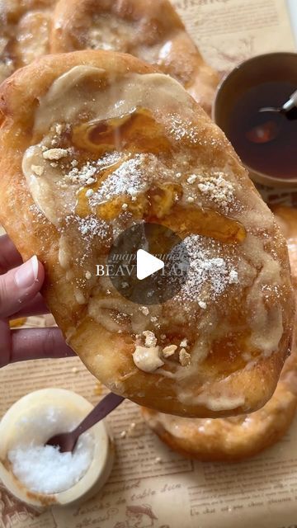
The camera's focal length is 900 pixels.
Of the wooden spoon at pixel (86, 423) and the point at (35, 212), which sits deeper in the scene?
the wooden spoon at pixel (86, 423)

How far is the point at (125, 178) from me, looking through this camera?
44.0cm

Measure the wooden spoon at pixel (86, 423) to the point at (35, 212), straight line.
17.8cm

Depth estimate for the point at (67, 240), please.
43.5cm

